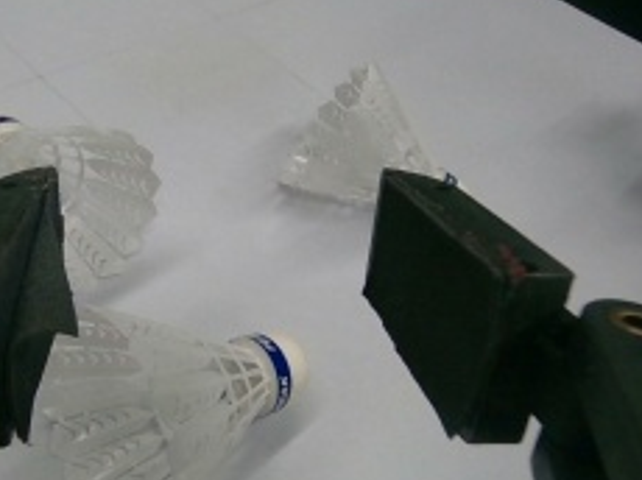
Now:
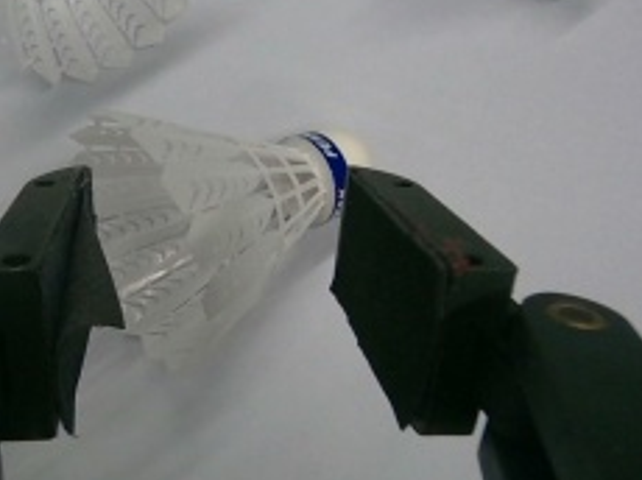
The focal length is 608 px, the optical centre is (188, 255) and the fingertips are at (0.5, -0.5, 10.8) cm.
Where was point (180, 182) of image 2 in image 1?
[143, 351]
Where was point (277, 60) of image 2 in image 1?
[219, 286]
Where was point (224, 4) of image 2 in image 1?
[173, 246]
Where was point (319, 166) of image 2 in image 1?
[262, 358]
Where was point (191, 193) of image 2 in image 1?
[153, 361]
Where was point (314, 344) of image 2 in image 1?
out of view
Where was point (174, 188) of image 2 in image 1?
[139, 355]
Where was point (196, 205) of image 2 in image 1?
[158, 371]
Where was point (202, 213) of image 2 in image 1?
[162, 381]
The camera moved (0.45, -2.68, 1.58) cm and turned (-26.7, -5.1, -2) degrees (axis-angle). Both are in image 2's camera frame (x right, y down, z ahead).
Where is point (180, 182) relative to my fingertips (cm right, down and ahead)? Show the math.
Match in image 1: (143, 351)
Lens distortion: small
With the camera's turn undone = (143, 351) rotated by (26.7, 5.1, 2) degrees = (199, 60)
Shift in y = 60 − 182 = -122 px
Pixels from centre = 60 − 255 = -195 px
Depth = (focal length × move down − pixels from centre × move ahead) ÷ shift = (608 × (-2.68) − (-195) × 1.58) ÷ (-122) = (-1629.44 − (-308.1)) ÷ (-122) = -1321.34 ÷ (-122) = 10.8 cm
Right of the camera = (x − centre x) × depth ÷ focal length = (180 − 188) × 10.8 ÷ 608 = -0.1 cm
Down from the camera = (y − centre y) × depth ÷ focal length = (182 − 255) × 10.8 ÷ 608 = -1.3 cm
From the fingertips = (right, down, depth) − fingertips = (-0.1, -1.3, 10.8) − (0.5, -0.5, 10.8) = (-0.6, -0.8, 0.0) cm
Would closing now pinch that exact spot? yes
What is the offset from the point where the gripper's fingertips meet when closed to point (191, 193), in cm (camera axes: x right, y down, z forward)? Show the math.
Match in image 1: (153, 361)
Lens distortion: small
With the camera's turn undone = (153, 361) rotated by (26.7, 5.1, 2) degrees = (209, 71)
Shift in y = 71 − 193 = -122 px
Pixels from centre = 71 − 255 = -184 px
Depth = (focal length × move down − pixels from centre × move ahead) ÷ shift = (608 × (-2.68) − (-184) × 1.58) ÷ (-122) = (-1629.44 − (-290.72)) ÷ (-122) = -1338.72 ÷ (-122) = 11.0 cm
Right of the camera = (x − centre x) × depth ÷ focal length = (191 − 188) × 11.0 ÷ 608 = 0.1 cm
Down from the camera = (y − centre y) × depth ÷ focal length = (193 − 255) × 11.0 ÷ 608 = -1.1 cm
From the fingertips = (right, down, depth) − fingertips = (0.1, -1.1, 11.0) − (0.5, -0.5, 10.8) = (-0.4, -0.6, 0.2) cm
Would closing now pinch that exact spot? yes
